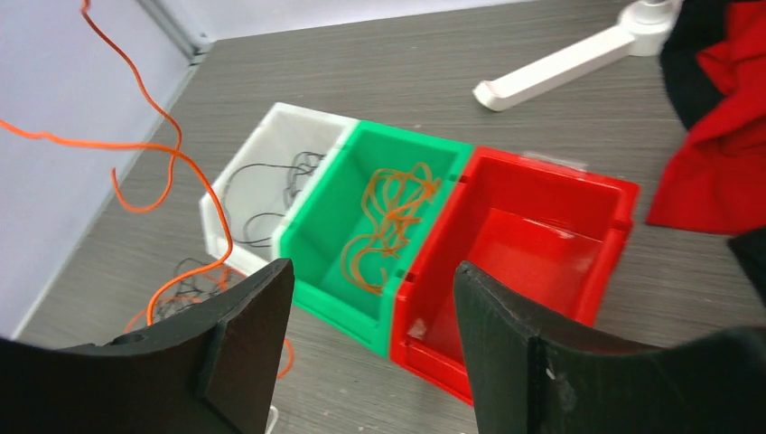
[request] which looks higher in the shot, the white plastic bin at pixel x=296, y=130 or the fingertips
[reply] the white plastic bin at pixel x=296, y=130
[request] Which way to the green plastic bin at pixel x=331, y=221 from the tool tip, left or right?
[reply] left
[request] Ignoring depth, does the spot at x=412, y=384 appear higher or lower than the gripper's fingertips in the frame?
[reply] lower
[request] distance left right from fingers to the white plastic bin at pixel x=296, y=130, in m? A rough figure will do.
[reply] left: 0.09
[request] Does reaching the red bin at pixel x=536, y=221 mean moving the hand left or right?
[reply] right
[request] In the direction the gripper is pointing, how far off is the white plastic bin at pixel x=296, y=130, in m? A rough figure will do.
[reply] 0.29
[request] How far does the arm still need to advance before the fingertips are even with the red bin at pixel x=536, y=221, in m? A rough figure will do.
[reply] 0.14
